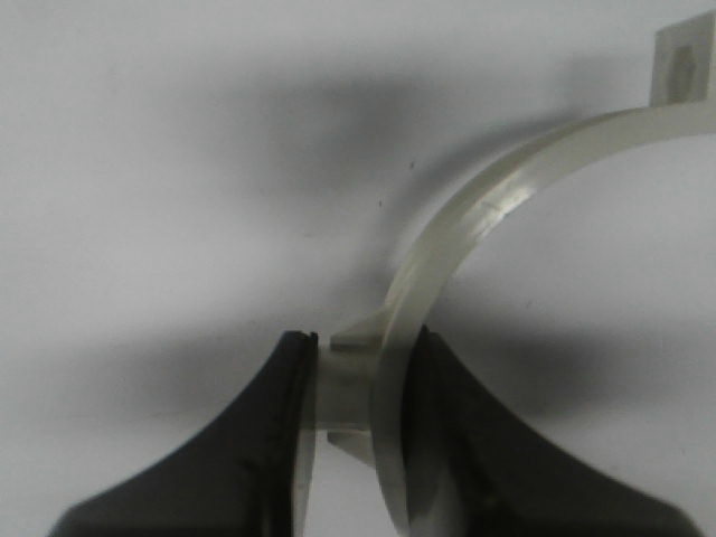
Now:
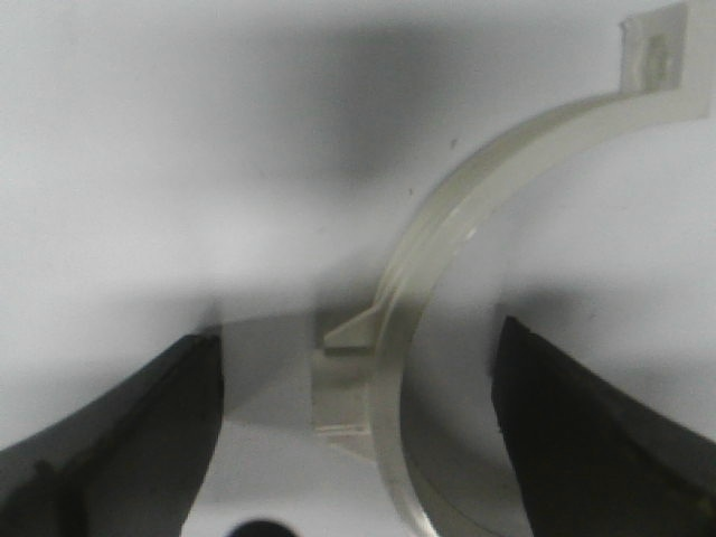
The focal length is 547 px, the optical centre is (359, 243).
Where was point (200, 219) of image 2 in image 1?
[209, 228]
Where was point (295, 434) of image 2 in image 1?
hidden
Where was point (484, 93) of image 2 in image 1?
[437, 125]
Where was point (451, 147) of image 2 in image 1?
[412, 167]
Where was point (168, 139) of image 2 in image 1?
[184, 163]
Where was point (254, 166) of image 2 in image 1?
[253, 184]
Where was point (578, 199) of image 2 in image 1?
[516, 209]
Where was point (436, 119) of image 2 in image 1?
[399, 145]
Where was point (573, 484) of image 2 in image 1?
on the gripper
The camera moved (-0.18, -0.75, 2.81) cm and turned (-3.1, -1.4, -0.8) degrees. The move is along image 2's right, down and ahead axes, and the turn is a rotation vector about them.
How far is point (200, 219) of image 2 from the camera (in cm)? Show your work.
Same point in image 1: (209, 228)
Lens distortion: small
Corrected for the turn = (209, 228) rotated by (3.1, 1.4, 0.8) degrees = (223, 197)
Shift in x = 223 - 200 = 23 px
Pixels from centre = 223 - 359 = -136 px
Depth = (focal length · move right - pixels from centre · move ahead) / shift = (547 · (-0.18) - (-136) · 2.81) / 23 = (-98.46 - (-382.16)) / 23 = 283.7 / 23 = 12.3 cm
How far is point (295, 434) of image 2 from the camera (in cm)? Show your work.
Same point in image 1: hidden, so can't triangulate
Depth ≈ 13.3 cm
